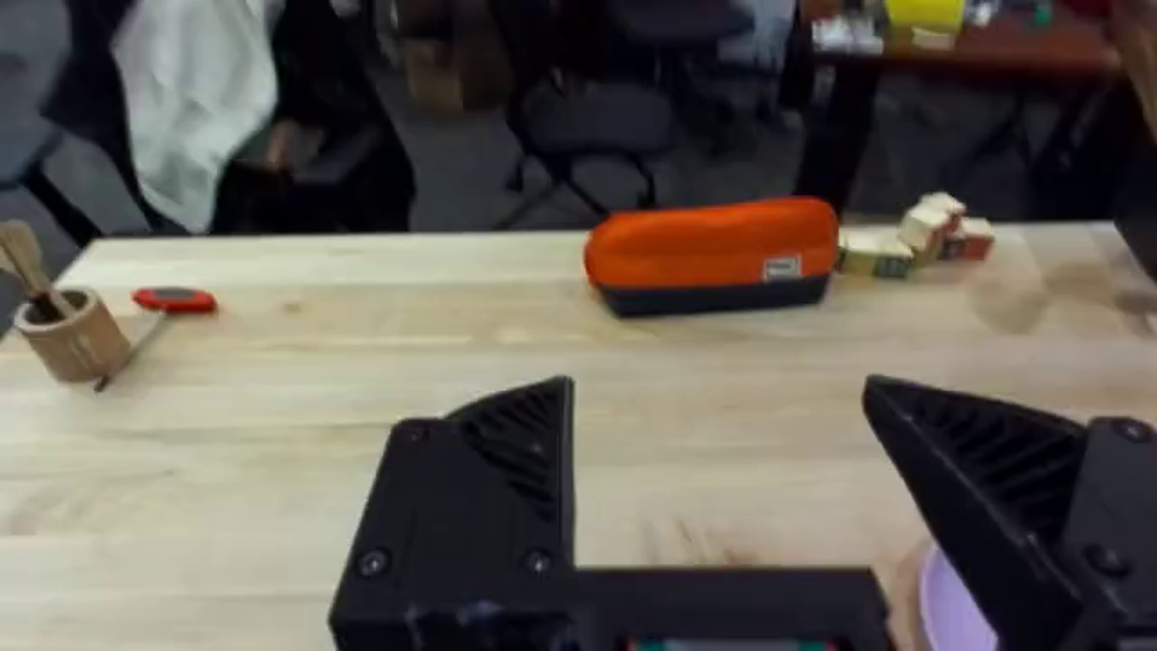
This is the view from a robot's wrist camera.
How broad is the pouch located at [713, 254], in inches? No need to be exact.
Approx. 4 inches.

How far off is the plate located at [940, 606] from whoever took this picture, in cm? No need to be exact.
Approx. 38 centimeters.

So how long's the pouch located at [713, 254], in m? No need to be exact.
Approx. 0.23 meters.

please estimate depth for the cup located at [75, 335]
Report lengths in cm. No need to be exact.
Approx. 49 centimeters.

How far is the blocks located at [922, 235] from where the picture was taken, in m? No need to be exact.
Approx. 0.60 meters.

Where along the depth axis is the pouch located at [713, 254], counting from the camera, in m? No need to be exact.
Approx. 0.58 meters.

